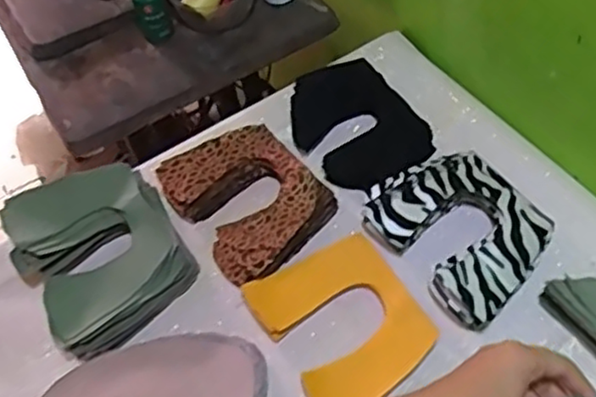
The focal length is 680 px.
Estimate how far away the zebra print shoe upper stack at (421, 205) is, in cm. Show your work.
Edge pixels: (374, 185), (500, 311)
Real span ≈ 17.1 cm
Span in the image = √((500 - 374)² + (311 - 185)²) = 178 px
Depth = focal length × real span / span in the image = 680 × 17.1 / 178 = 65.3 cm
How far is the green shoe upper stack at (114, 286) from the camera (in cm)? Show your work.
Edge pixels: (40, 185), (125, 343)
Real span ≈ 17.1 cm
Span in the image = √((125 - 40)² + (343 - 185)²) = 179 px
Depth = focal length × real span / span in the image = 680 × 17.1 / 179 = 65.0 cm
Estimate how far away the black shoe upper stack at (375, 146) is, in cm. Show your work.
Edge pixels: (304, 75), (396, 175)
Real span ≈ 15.3 cm
Span in the image = √((396 - 304)² + (175 - 75)²) = 136 px
Depth = focal length × real span / span in the image = 680 × 15.3 / 136 = 76.5 cm
